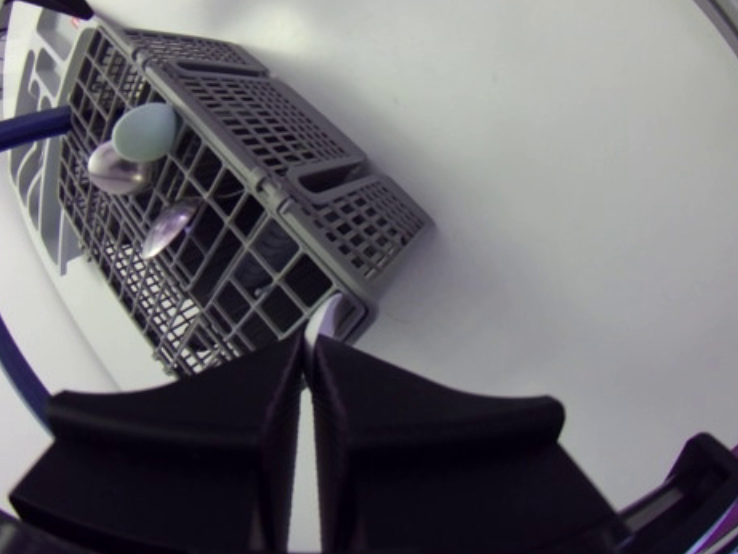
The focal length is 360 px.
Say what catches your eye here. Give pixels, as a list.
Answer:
- thin white handle [330,316]

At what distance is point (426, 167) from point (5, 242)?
0.90m

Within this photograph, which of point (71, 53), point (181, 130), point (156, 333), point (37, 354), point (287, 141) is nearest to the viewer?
point (181, 130)

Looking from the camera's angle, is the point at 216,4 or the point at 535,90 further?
the point at 216,4

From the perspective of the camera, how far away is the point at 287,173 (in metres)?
0.14

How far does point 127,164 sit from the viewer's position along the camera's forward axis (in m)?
0.13

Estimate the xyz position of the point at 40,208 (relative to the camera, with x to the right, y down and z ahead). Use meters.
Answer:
(-0.465, -0.089, 0.354)

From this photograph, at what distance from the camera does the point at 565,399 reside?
0.764 ft

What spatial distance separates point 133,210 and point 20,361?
0.10m

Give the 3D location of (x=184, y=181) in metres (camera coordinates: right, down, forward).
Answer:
(-0.078, -0.041, 0.137)

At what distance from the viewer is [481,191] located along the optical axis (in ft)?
0.68

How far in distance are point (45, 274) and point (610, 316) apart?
932 millimetres

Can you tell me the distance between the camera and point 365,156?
222 mm

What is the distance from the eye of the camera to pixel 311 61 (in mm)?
212

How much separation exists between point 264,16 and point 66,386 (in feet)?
2.27

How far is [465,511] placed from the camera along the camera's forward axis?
34mm

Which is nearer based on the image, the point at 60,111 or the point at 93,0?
the point at 60,111

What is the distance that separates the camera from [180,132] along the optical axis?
0.421ft
